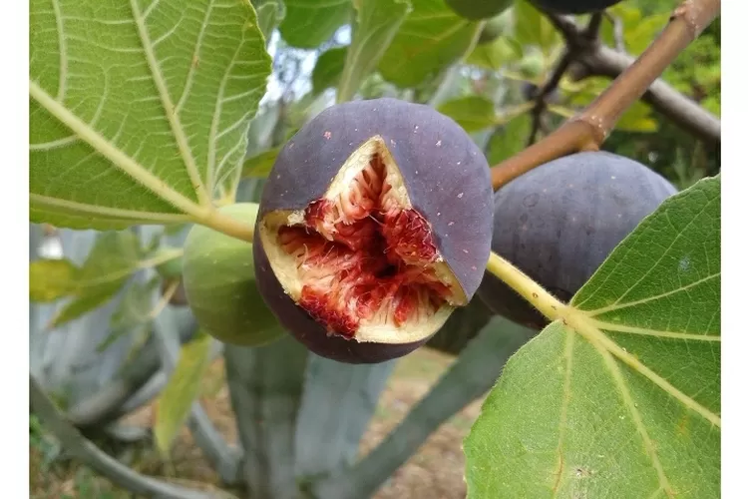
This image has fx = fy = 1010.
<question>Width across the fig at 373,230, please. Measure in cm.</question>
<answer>Best guess: 4.5 centimeters.</answer>
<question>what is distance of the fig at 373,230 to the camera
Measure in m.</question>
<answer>Somewhere near 0.203 meters.</answer>
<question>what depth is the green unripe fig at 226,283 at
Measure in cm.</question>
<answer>24.7 centimeters, roughly.</answer>
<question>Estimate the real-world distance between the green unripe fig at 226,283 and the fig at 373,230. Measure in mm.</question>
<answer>The distance is about 59 millimeters.</answer>
